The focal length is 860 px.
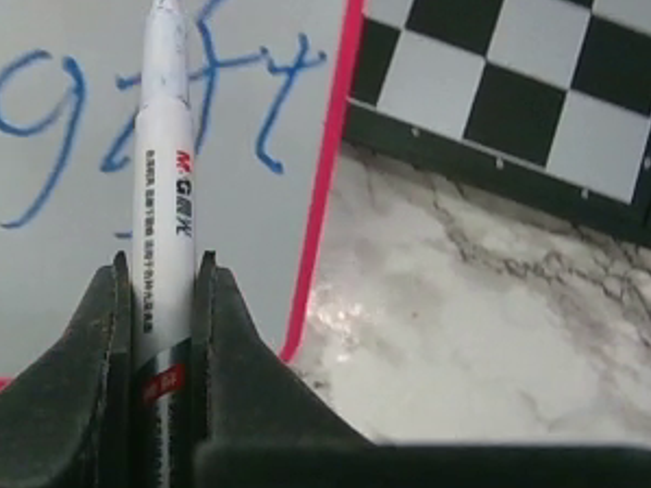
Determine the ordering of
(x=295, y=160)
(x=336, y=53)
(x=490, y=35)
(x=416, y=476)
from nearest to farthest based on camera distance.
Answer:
(x=416, y=476) < (x=336, y=53) < (x=295, y=160) < (x=490, y=35)

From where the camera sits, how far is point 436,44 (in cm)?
34.8

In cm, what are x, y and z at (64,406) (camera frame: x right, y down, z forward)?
(-2.6, 1.6, 8.3)

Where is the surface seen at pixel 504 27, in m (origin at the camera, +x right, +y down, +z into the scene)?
(0.071, -0.088, 0.353)

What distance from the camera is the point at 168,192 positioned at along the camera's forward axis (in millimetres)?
132

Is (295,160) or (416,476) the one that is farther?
(295,160)

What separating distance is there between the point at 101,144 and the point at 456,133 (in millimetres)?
149

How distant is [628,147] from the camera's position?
35.8 cm

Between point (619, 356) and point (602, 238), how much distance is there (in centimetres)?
4.8

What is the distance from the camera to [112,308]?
4.54 inches

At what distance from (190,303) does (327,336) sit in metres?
0.231

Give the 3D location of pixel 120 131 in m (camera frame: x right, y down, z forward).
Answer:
(-0.063, -0.035, 0.257)

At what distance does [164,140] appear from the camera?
0.447ft

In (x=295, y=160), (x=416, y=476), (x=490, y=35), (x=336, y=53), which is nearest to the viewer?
(x=416, y=476)

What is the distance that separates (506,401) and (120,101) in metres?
0.202

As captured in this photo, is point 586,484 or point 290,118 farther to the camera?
point 290,118

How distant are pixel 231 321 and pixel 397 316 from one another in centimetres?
24.7

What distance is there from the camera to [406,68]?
0.344 metres

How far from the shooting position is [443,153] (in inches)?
13.56

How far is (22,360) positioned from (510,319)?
0.637ft

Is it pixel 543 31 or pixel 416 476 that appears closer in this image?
pixel 416 476

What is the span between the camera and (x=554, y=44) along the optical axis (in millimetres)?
356

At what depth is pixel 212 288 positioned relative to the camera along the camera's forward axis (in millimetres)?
126
